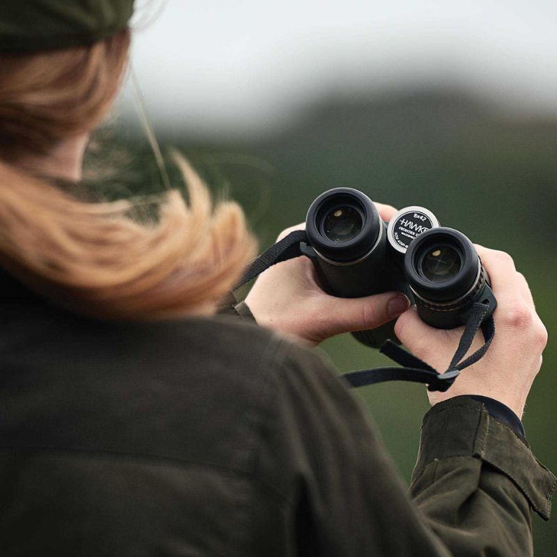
Q1. Would the eyepiece lens at pixel (342, 223) go between two walls 4.9cm apart? Return a boolean.
A1. true

